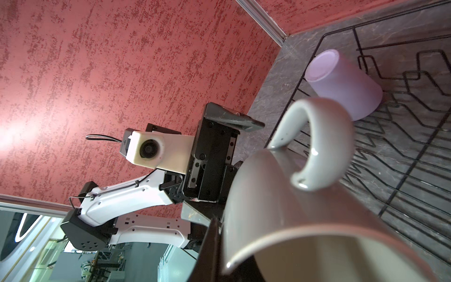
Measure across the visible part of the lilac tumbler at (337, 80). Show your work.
Actual size ~ 14.8 cm
Edge pixels: (312, 60), (374, 110)
Size in the image = sqrt((374 - 312)**2 + (110 - 60)**2) = 80 px
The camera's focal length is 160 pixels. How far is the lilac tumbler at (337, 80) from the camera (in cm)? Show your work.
Distance from the camera = focal length * actual size / size in the image = 160 * 14.8 / 80 = 29.6 cm
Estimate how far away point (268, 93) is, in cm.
64.7
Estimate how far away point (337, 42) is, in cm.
46.0
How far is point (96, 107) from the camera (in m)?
0.573
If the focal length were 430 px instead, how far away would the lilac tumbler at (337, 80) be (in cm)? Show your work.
Distance from the camera = focal length * actual size / size in the image = 430 * 14.8 / 80 = 79.5 cm
